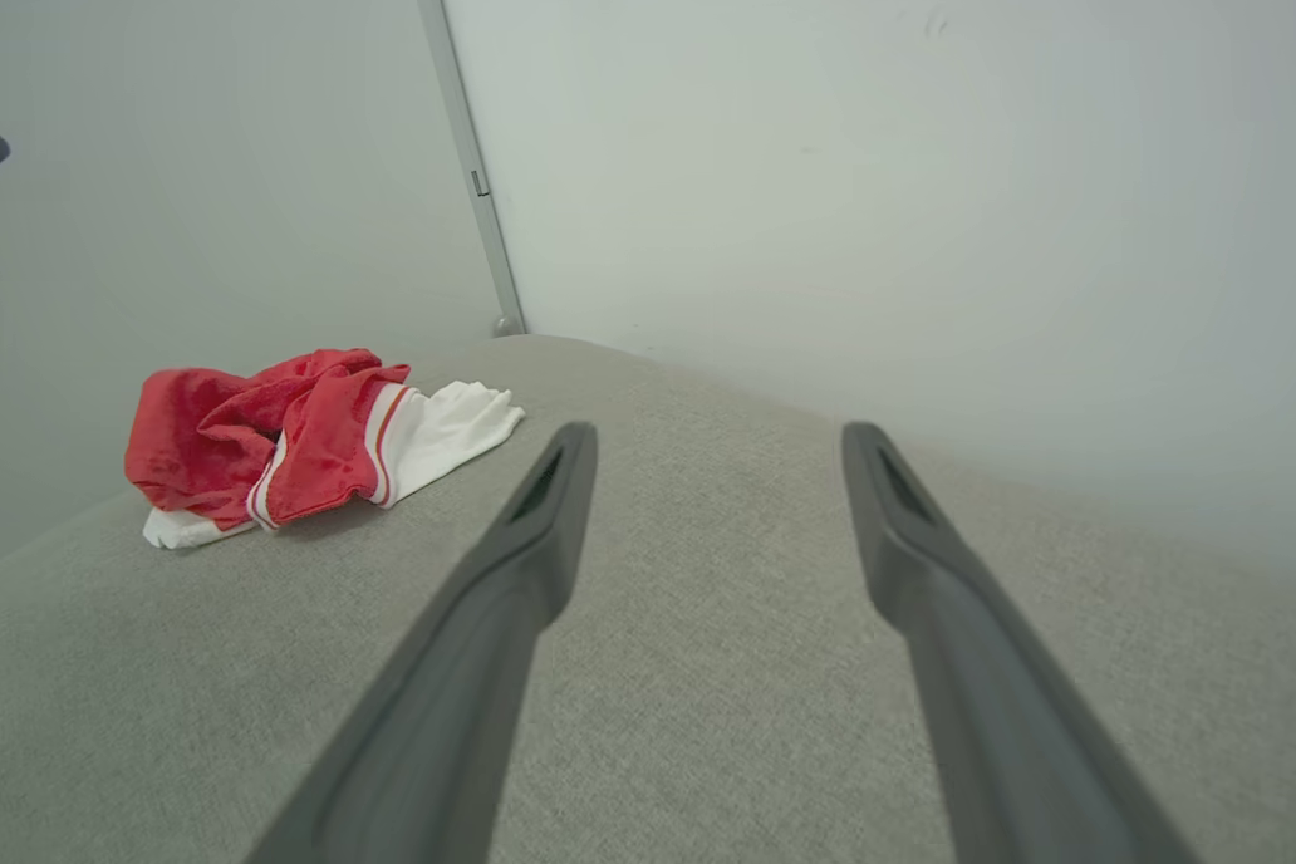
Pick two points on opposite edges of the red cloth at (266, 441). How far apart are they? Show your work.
Real size ≈ 14.2 cm
Edge pixels: (124, 461), (367, 428)
Size in pixels = √((367 - 124)² + (461 - 428)²) = 245 px
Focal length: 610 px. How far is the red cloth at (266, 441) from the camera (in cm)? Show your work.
Distance = focal length · real size / size in pixels = 610 · 14.2 / 245 = 35.4 cm
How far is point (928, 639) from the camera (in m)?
0.073
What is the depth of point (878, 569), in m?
0.084
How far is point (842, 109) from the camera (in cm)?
51.8
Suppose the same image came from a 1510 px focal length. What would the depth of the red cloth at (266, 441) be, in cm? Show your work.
Distance = focal length · real size / size in pixels = 1510 · 14.2 / 245 = 87.5 cm
